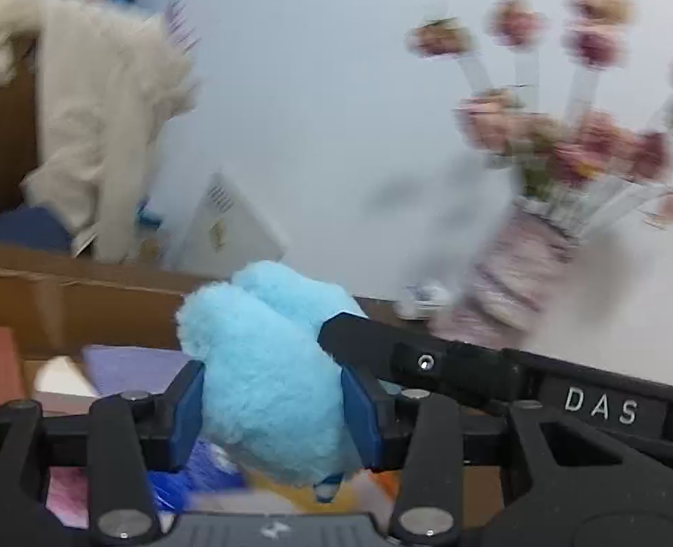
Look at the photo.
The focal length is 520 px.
Measure how far the spot at x=364, y=43 and the spot at x=519, y=238 are from each other. Report lengths in metres. Round it.
=> approximately 0.67 m
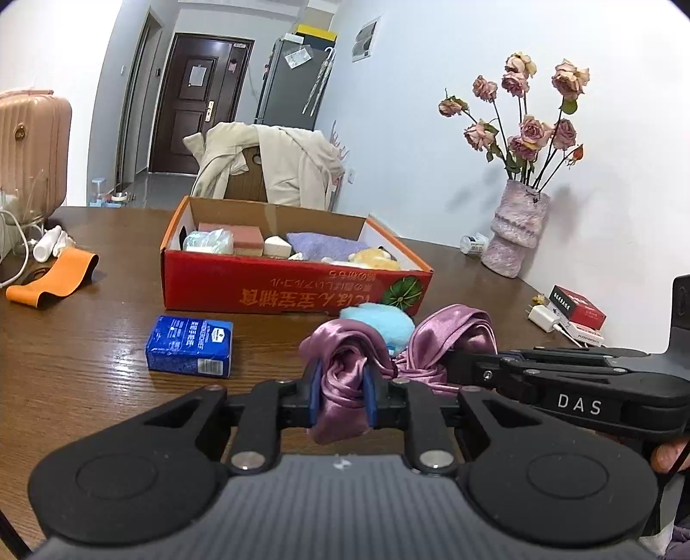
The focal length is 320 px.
Measure how far the spot at x=162, y=73 and the spot at x=315, y=277 are from each other. Report lengths in metres. Round it.
=> approximately 4.75 m
